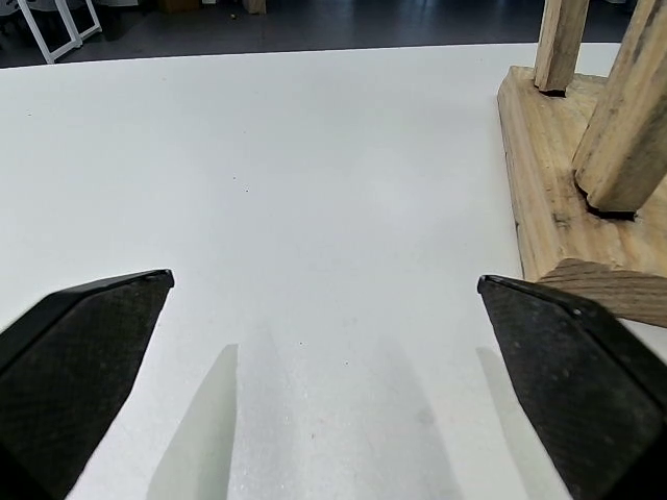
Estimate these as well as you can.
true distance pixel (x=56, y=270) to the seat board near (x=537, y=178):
23.0 centimetres
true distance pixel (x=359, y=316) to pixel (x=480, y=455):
6.0 centimetres
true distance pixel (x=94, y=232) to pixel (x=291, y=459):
14.7 centimetres
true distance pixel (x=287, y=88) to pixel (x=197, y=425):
27.6 centimetres
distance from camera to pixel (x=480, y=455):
9.7 centimetres
